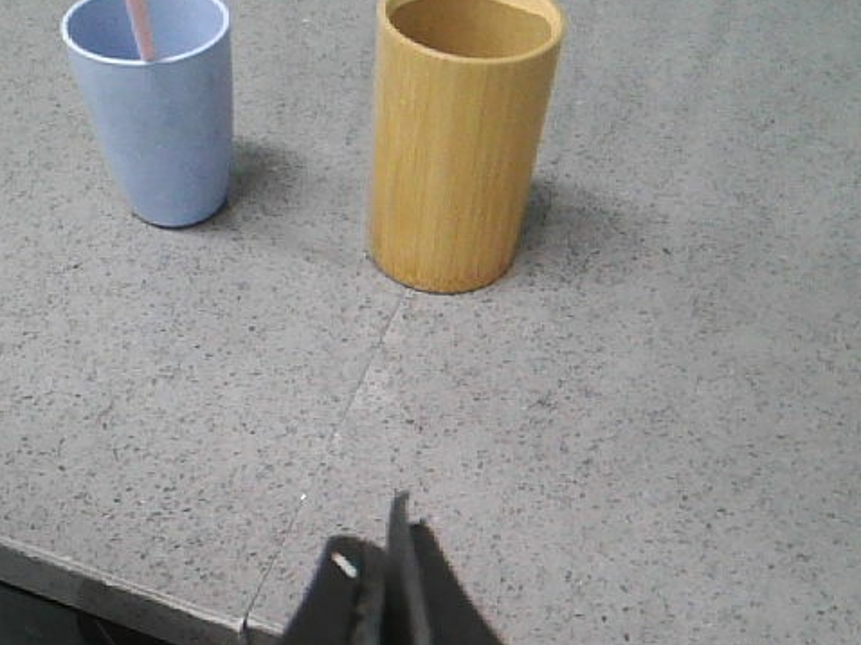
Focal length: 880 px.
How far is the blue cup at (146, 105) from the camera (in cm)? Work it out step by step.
Real size ≈ 6.9 cm
Edge pixels: (88, 108), (232, 102)
Apparent size = √((232 - 88)² + (108 - 102)²) = 144 px
Distance = focal length × real size / apparent size = 880 × 6.9 / 144 = 42.2 cm
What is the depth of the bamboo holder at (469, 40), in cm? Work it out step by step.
Real size ≈ 7.5 cm
Edge pixels: (376, 114), (535, 150)
Apparent size = √((535 - 376)² + (150 - 114)²) = 163 px
Distance = focal length × real size / apparent size = 880 × 7.5 / 163 = 40.5 cm
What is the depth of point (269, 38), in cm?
62.7
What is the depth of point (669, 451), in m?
0.394
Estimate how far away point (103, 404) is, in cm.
40.4
